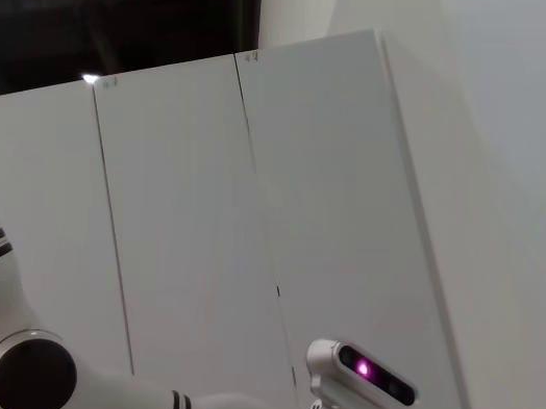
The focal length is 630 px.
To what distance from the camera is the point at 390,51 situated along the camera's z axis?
1.355 metres

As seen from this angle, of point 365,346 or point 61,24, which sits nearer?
point 365,346

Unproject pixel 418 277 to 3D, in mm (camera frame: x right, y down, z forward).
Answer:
(302, 152, 1306)

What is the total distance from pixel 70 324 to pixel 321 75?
76.1 cm

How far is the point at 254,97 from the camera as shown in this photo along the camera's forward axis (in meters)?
1.415

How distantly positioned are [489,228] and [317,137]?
473 mm

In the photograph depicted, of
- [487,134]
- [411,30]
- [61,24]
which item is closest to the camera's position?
[487,134]

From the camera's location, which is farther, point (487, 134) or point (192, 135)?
point (192, 135)

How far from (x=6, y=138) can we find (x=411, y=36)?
35.69 inches

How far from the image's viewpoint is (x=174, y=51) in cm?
397.5

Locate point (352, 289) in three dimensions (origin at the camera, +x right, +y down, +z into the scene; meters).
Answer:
(0.166, 0.178, 1.314)

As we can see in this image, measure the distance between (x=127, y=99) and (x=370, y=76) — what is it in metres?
0.549

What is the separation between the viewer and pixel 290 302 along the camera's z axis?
132.0 cm

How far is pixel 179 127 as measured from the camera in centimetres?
141.6

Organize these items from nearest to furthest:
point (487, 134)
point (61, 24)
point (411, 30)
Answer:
point (487, 134) → point (411, 30) → point (61, 24)

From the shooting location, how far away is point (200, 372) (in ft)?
4.298

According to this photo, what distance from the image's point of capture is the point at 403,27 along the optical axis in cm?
125.7

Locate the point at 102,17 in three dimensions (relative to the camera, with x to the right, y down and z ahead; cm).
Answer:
(-95.9, -106.0, 360.4)

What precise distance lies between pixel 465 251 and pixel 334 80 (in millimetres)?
498

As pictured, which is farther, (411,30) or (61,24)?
(61,24)

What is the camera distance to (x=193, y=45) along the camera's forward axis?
3933 millimetres

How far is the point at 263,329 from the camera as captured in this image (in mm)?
1315

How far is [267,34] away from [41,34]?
1651 mm
